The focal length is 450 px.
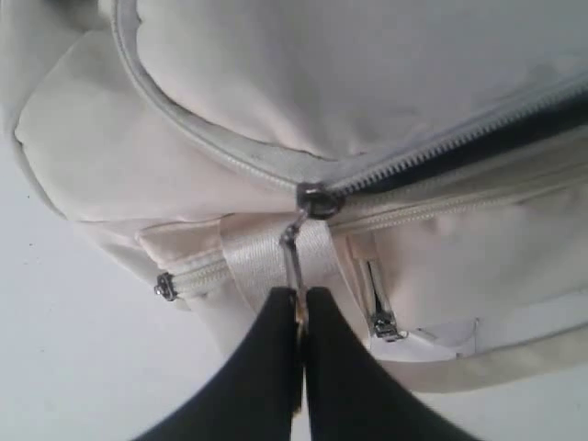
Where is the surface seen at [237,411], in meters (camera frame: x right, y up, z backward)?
(-0.008, -0.030, -0.066)

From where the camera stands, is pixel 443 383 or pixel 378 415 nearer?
pixel 378 415

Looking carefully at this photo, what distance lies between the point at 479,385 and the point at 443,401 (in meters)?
0.023

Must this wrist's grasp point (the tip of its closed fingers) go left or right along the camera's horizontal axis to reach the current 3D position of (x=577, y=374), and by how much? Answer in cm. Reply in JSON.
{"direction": "right", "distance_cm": 15.8}

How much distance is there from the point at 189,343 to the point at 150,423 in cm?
5.9

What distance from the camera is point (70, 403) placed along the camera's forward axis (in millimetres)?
344

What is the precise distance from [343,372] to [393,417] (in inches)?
0.57

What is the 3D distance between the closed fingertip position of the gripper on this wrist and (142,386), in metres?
0.261

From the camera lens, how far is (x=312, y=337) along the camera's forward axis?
0.091m

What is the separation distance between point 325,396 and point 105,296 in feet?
1.089

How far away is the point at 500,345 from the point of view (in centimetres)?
27.0

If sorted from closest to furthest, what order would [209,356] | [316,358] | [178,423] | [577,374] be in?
[178,423]
[316,358]
[577,374]
[209,356]

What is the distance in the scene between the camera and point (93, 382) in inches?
13.52

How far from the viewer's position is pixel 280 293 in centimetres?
11.2

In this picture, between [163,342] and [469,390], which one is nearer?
[469,390]

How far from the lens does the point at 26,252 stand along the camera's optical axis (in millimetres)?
396

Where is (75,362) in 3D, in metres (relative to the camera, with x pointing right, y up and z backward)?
(-0.167, -0.125, -0.353)

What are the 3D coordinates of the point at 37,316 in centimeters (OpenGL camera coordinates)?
(-20.9, -9.5, -37.4)

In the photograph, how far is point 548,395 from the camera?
25.9 cm

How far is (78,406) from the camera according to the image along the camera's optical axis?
0.341m

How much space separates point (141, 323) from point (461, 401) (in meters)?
0.229

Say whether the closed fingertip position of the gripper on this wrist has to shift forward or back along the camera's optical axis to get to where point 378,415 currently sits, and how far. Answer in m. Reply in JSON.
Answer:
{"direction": "back", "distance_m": 0.055}

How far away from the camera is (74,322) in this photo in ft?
1.190

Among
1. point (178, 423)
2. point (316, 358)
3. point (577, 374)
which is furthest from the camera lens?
point (577, 374)

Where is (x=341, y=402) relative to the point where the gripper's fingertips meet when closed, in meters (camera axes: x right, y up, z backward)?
(0.006, 0.001, 0.051)

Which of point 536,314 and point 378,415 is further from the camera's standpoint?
point 536,314
